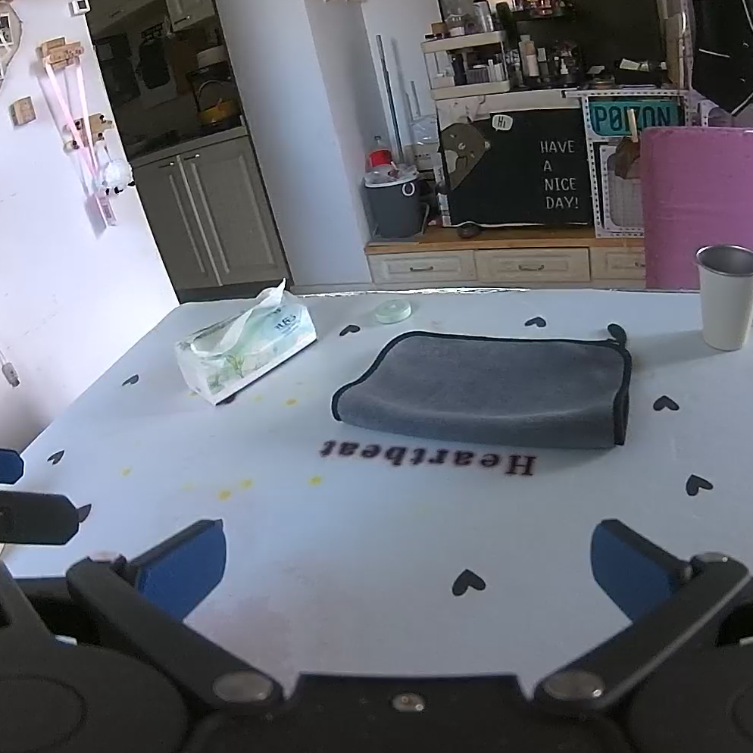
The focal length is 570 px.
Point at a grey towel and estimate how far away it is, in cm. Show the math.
Location: (440, 387)
Opposite edges: (344, 387), (629, 387)
Apparent size = 629 - 344 = 285 px
True size ≈ 30.2 cm
Distance = focal length · true size / apparent size = 570 · 30.2 / 285 = 60.4 cm
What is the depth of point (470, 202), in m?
2.336
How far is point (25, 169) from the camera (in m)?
1.011
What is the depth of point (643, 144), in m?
1.708
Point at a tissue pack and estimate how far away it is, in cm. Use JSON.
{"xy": [239, 349], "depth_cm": 69.7}
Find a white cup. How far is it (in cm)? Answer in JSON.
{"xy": [731, 319], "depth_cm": 55.9}
